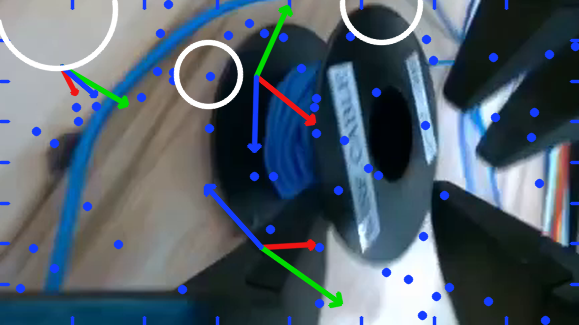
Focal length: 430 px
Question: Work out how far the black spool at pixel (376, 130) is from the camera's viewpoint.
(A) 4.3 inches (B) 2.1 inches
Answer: A

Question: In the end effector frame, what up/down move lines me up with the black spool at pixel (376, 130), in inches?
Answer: Up by 0.6 inches.

